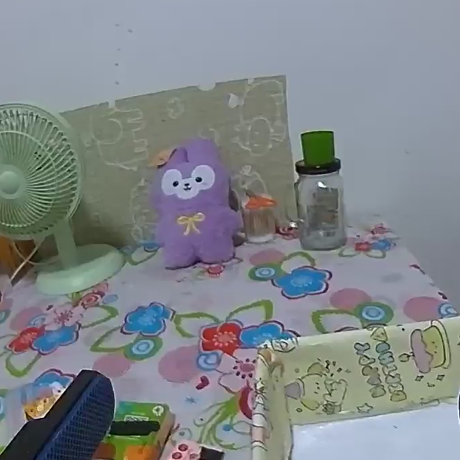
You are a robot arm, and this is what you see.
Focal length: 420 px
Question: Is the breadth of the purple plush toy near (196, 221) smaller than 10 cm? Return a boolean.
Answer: false

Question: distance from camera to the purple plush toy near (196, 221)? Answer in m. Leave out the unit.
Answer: 0.659

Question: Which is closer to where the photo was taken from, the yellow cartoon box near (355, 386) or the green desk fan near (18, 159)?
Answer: yellow cartoon box

